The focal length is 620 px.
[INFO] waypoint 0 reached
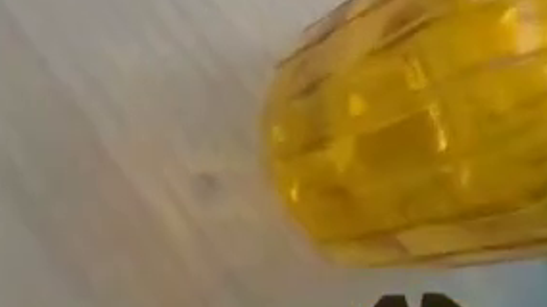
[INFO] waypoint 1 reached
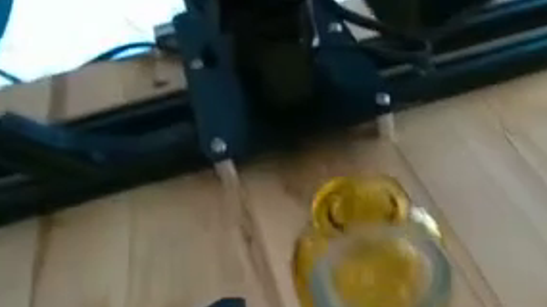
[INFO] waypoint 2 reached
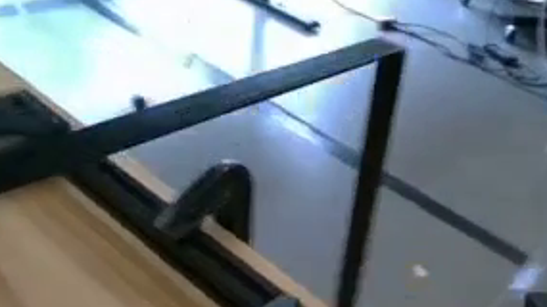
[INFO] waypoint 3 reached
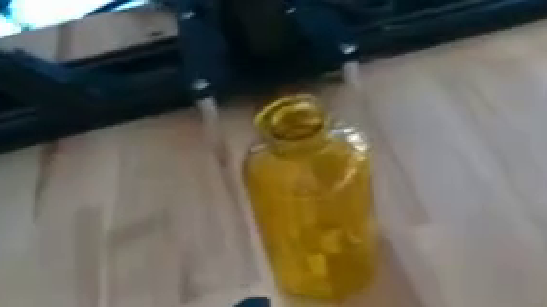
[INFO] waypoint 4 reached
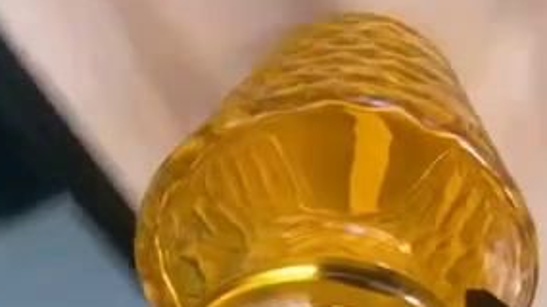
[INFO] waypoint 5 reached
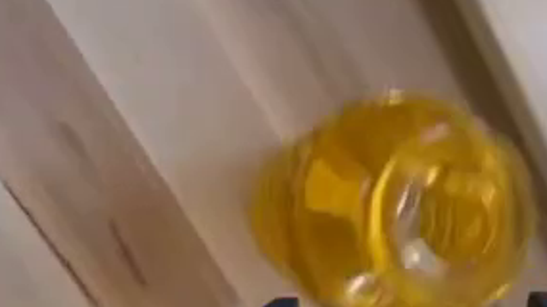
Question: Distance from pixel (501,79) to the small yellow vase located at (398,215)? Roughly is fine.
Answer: 4 inches.

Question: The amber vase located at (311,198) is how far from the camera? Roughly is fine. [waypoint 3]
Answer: 11 inches.

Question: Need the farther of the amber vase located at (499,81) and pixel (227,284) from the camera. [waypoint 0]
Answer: Pixel (227,284).

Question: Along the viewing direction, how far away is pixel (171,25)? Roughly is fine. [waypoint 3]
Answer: 23 inches.

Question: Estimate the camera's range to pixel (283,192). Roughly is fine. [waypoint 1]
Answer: 15 inches.

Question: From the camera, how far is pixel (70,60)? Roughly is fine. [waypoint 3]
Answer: 21 inches.

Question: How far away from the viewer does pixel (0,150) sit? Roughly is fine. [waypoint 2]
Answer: 16 inches.

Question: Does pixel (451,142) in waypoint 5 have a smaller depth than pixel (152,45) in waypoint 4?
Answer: Yes.

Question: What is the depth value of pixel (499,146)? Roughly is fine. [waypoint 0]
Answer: 3 inches.

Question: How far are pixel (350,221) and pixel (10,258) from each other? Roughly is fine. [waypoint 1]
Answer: 10 inches.

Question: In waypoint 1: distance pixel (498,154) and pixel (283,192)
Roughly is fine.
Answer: 5 inches.

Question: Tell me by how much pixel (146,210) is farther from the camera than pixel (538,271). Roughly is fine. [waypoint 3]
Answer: 4 inches.

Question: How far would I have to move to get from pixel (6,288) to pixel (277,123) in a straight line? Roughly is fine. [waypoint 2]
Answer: 76 inches.

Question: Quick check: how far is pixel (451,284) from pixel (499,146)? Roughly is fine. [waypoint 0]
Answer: 4 inches.

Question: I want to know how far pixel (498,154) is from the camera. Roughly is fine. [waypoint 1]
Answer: 15 inches.

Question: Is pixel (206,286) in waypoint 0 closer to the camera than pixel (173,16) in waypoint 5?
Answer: Yes.

